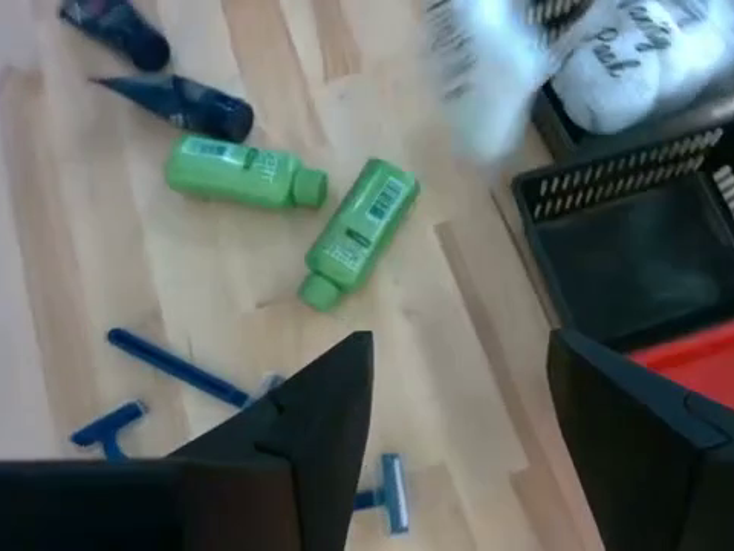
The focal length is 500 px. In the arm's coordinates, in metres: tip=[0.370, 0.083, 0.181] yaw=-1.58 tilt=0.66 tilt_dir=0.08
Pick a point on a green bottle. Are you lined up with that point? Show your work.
Green bottle: at (350, 245)
Where the gripper would land if it went straight down: (465, 402)
Gap right in the picture ≈ -0.066 m
Gap up in the picture ≈ 0.086 m
Picture right, in the arm's axes = (cos(yaw), sin(yaw)) = (cos(-1.58), sin(-1.58)) = (-0.009, -1.000)
Picture up, in the arm's axes = (-sin(yaw), cos(yaw)) = (1.000, -0.009)
Move = gap right * picture right + gap up * picture up = -0.066 * (-0.009, -1.000) + 0.086 * (1.000, -0.009) = (0.087, 0.065) m
Target = tip + move = (0.370, 0.083) + (0.087, 0.065) = (0.457, 0.148) m
Length of the move = sqrt(0.087^2 + 0.065^2) = 0.109 m
Lined up (within 0.02 m)? 0.109 >= 0.02, so no
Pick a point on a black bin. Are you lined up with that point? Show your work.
Black bin: at (679, 234)
Where the gripper would land if it went straight down: (465, 402)
Gap right in the picture ≈ 0.138 m
Gap up in the picture ≈ 0.103 m
Picture right, in the arm's axes = (cos(yaw), sin(yaw)) = (cos(-1.58), sin(-1.58)) = (-0.009, -1.000)
Picture up, in the arm's axes = (-sin(yaw), cos(yaw)) = (1.000, -0.009)
Move = gap right * picture right + gap up * picture up = 0.138 * (-0.009, -1.000) + 0.103 * (1.000, -0.009) = (0.102, -0.139) m
Target = tip + move = (0.370, 0.083) + (0.102, -0.139) = (0.472, -0.056) m
Length of the move = sqrt(0.102^2 + (-0.139)^2) = 0.172 m
Lined up (within 0.02 m)? 0.172 >= 0.02, so no
